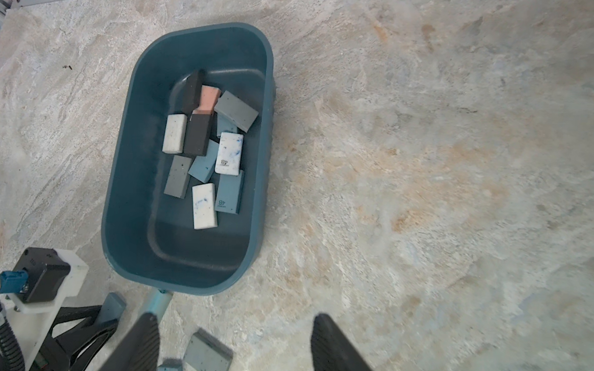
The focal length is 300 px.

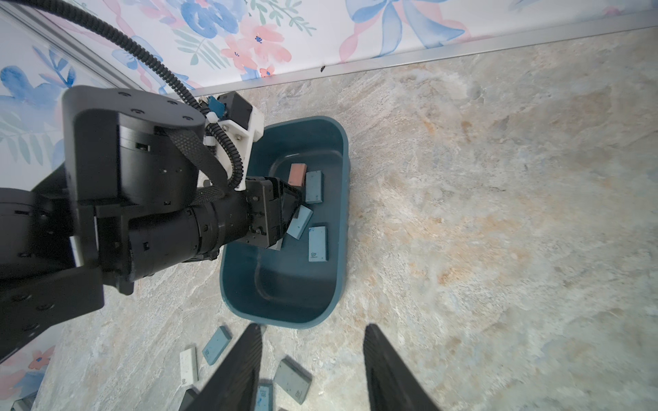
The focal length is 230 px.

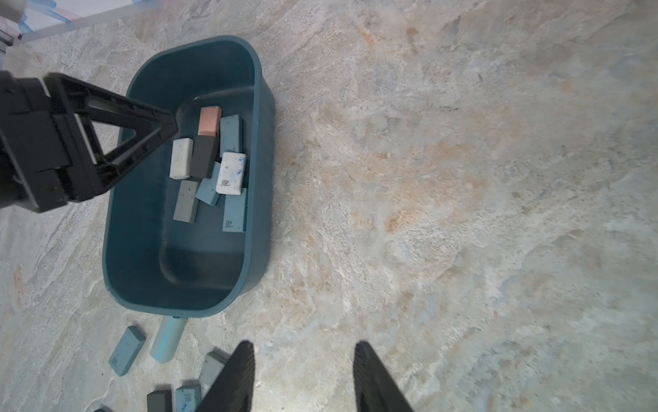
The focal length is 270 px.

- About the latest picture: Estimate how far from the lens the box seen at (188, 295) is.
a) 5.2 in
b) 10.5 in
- b
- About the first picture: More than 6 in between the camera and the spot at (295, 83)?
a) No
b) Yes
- b
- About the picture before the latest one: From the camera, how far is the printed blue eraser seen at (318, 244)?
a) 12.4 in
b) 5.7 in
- a
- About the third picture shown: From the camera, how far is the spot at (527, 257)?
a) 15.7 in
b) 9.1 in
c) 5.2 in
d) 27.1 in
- b
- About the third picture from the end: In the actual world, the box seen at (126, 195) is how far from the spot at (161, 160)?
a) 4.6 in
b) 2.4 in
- b
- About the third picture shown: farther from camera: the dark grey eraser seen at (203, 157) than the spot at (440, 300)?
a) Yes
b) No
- a
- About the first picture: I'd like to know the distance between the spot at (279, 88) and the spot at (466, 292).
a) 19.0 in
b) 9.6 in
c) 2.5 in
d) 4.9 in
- b
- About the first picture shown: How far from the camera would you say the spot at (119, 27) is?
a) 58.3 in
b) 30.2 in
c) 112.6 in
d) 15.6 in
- d
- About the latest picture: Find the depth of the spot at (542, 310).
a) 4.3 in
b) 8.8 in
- b
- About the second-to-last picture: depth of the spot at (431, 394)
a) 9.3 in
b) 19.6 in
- a
